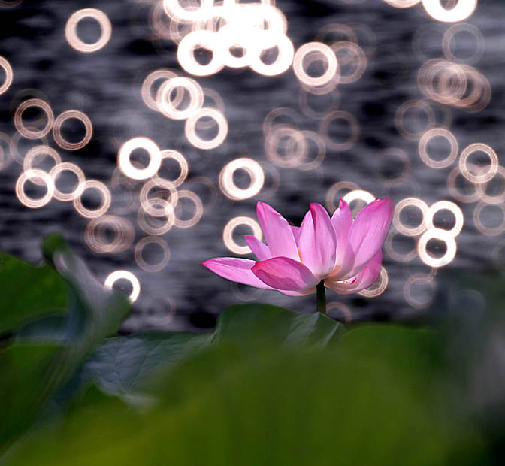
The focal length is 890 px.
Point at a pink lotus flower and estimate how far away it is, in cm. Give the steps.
Location: (312, 251)
Endpoints: (203, 264), (385, 236)
Span in pixels = √((385 − 203)² + (264 − 236)²) = 184 px
Actual span ≈ 21.6 cm
Distance = focal length × actual span ÷ span in pixels = 890 × 21.6 ÷ 184 = 104.5 cm
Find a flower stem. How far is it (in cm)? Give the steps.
Location: (321, 298)
Endpoints: (321, 280), (322, 313)
Span in pixels = √((322 − 321)² + (313 − 280)²) = 33 px
Actual span ≈ 3.7 cm
Distance = focal length × actual span ÷ span in pixels = 890 × 3.7 ÷ 33 = 99.8 cm
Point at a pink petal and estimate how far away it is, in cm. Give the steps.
Location: (366, 236)
Endpoints: (343, 279), (387, 198)
Span in pixels = √((387 − 343)² + (279 − 198)²) = 92 px
Actual span ≈ 10.3 cm
Distance = focal length × actual span ÷ span in pixels = 890 × 10.3 ÷ 92 = 99.6 cm
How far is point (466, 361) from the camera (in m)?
0.562
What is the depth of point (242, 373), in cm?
51.2
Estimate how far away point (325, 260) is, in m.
1.056
